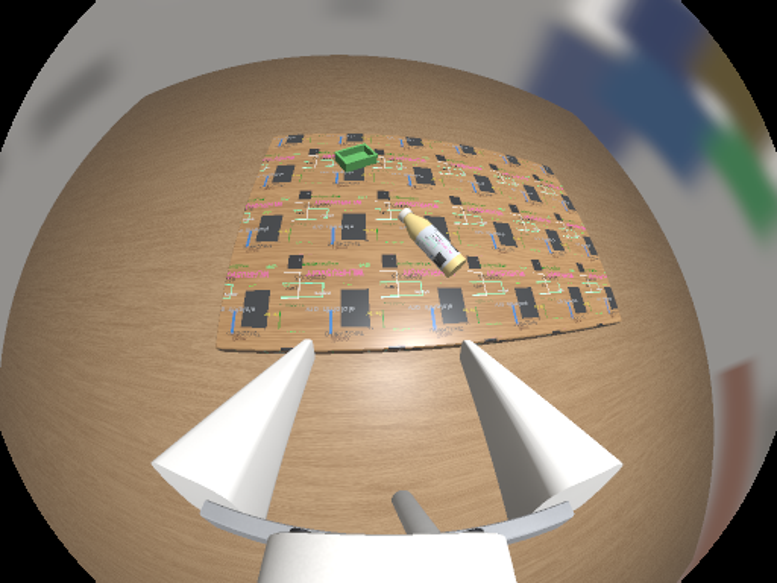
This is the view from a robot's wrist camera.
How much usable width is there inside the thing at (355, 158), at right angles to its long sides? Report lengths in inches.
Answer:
2 inches
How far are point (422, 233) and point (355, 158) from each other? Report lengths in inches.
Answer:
12 inches
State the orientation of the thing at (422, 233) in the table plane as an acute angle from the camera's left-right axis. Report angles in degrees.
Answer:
51°
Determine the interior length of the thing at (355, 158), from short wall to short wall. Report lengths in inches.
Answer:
3 inches
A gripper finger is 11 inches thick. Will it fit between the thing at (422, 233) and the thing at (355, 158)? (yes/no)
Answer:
no
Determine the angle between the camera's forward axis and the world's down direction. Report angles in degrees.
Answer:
26°
